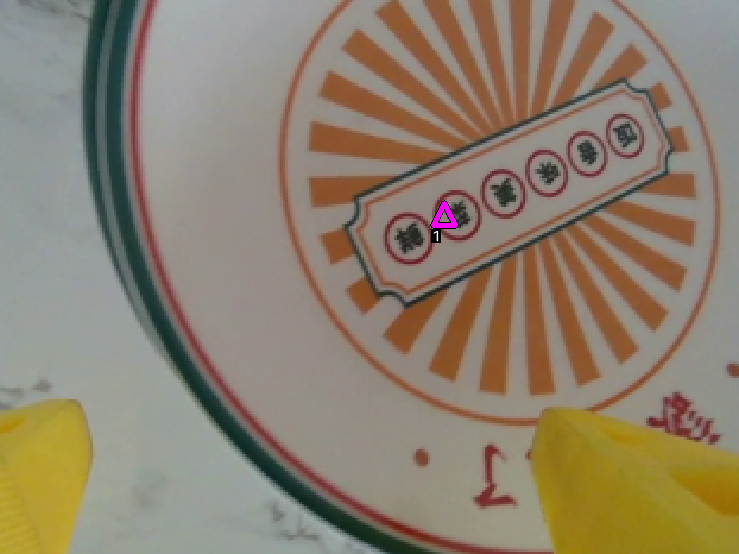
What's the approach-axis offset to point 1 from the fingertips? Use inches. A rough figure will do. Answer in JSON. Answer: {"estimate_in": 2}
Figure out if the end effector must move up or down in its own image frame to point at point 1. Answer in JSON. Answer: {"estimate": "up"}
